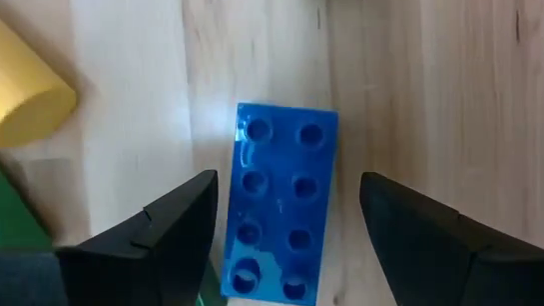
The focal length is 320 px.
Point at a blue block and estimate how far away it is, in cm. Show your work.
Position in the image: (279, 201)
Opposite edges: (230, 200), (326, 209)
Apparent span = sqrt((326 - 230)^2 + (209 - 200)^2) = 96 px
Real span: about 3.0 cm
Depth = focal length * real span / apparent span = 320 * 3.0 / 96 = 10.0 cm
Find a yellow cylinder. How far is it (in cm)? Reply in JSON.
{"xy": [5, 97], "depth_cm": 9.9}
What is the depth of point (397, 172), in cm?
12.1
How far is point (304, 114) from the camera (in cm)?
9.8
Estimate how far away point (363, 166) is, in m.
0.12
